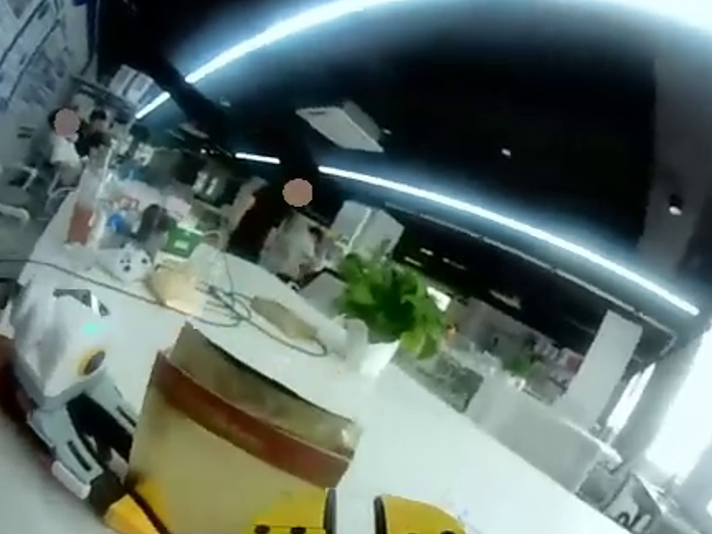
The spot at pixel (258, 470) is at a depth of sixteen centimetres.
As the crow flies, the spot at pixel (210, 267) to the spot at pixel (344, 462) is one hundred fifteen centimetres.
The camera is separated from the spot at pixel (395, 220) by six hundred five centimetres.
